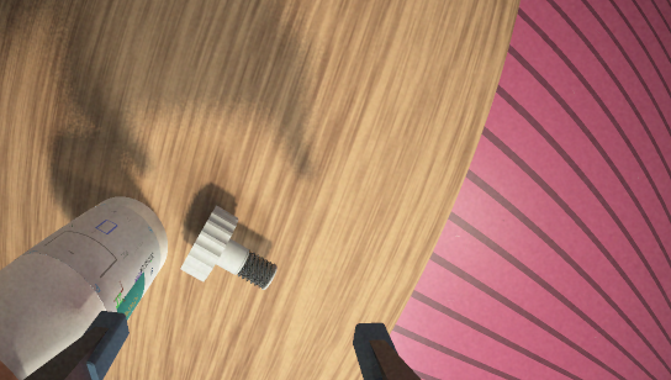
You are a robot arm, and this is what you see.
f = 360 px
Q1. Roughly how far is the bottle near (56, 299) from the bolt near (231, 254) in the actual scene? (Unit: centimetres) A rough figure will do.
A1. 9 cm

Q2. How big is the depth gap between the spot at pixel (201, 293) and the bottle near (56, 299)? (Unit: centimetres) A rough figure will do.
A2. 11 cm

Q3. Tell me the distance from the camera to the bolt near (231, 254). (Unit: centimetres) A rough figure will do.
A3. 17 cm

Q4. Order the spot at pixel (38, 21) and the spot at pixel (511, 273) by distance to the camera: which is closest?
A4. The spot at pixel (38, 21)

